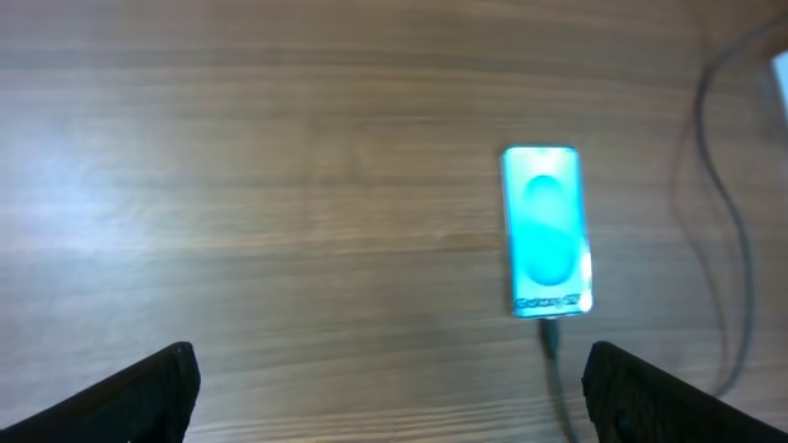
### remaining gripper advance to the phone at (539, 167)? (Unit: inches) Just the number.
10.2

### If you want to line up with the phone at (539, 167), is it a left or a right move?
right

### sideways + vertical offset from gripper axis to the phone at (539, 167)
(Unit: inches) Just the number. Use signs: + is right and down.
(4.9, 1.5)

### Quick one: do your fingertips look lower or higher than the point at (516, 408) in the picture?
higher

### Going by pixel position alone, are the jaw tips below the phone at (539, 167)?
yes

